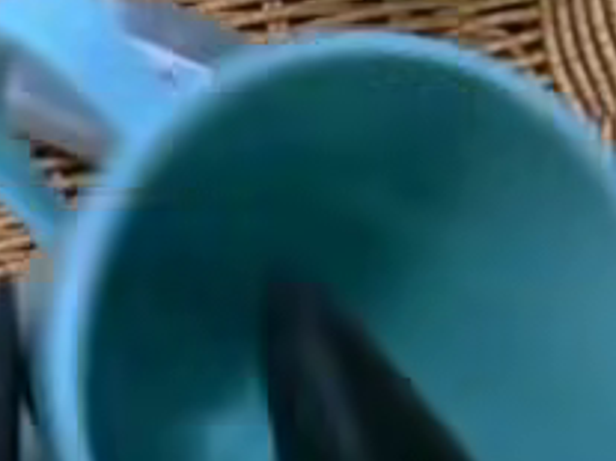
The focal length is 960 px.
The difference in camera distance, pixel (522, 55) minus pixel (162, 13), is 1.7in.
In this image, the depth of pixel (560, 84) is roughly 10.0in.
In this image, the depth of pixel (209, 43) is roughly 8.4in.
From where the picture was taken, pixel (587, 81) is about 9.7in away.
From where the picture was taken, pixel (489, 4) is about 10.1in away.
Pixel (7, 260) lies at roughly 7.9in from the camera.
